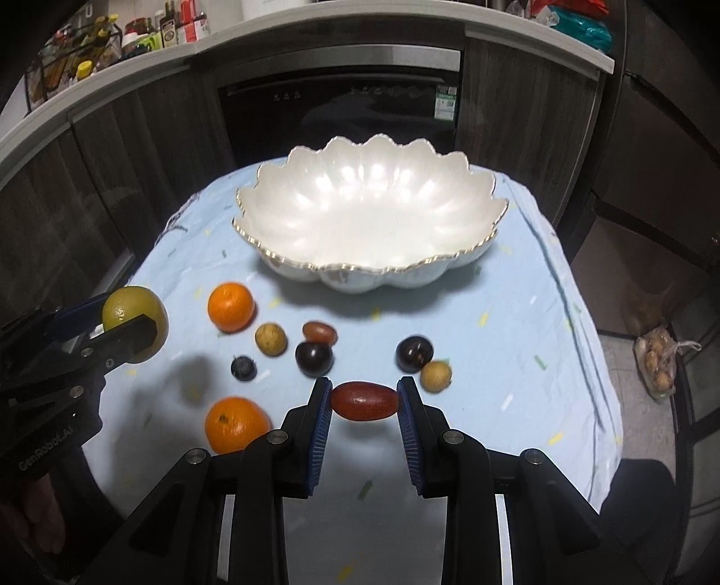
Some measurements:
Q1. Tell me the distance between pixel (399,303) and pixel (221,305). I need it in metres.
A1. roughly 0.158 metres

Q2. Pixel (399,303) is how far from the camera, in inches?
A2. That's 9.8 inches.

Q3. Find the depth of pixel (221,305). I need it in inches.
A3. About 8.5 inches from the camera.

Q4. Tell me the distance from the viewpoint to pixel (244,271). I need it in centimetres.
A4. Pixel (244,271) sits about 28.1 centimetres away.

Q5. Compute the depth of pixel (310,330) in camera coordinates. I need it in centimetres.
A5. It's about 21.9 centimetres away.

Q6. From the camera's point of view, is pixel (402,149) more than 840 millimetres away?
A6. no

